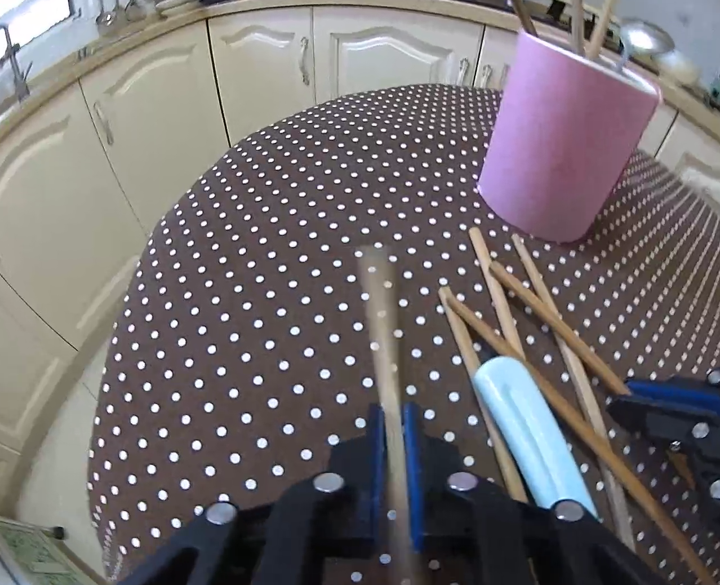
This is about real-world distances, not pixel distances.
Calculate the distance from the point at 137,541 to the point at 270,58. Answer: 1.065 metres
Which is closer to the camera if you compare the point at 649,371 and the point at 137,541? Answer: The point at 137,541
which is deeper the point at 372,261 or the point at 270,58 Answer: The point at 270,58
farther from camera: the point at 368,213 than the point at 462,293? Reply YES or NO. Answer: YES
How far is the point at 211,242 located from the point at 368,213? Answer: 0.094 metres
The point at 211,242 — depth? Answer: 0.189 metres
